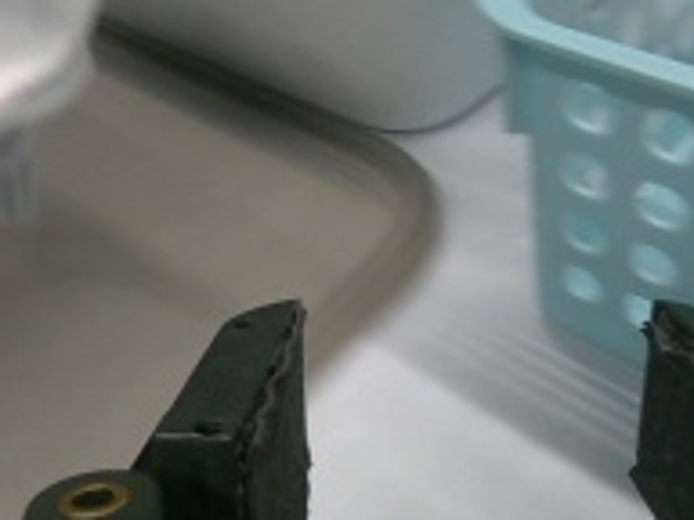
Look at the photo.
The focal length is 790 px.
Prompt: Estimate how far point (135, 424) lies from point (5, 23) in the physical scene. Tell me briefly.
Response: 0.089 m or so.

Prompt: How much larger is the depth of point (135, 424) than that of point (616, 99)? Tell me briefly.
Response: That's about 0.059 m.

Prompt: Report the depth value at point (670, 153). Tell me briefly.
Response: About 0.125 m.

